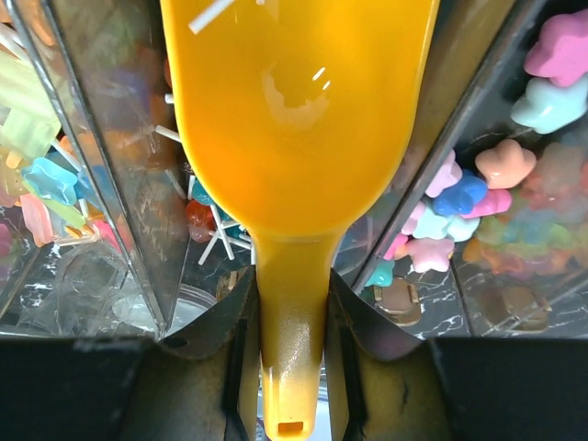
Pixel [30, 121] appears at a camera distance of 12.4 cm.
Measured from the camera, the farther of pixel [275, 125] and pixel [199, 223] is pixel [199, 223].
The depth at pixel [367, 34] is 9.2 cm.
The depth of pixel [556, 96] is 12.2 cm.
The yellow scoop at [299, 119] lies at roughly 10.0 cm from the camera.
Checking pixel [281, 235] against pixel [1, 210], the farther from the camera turns out to be pixel [1, 210].
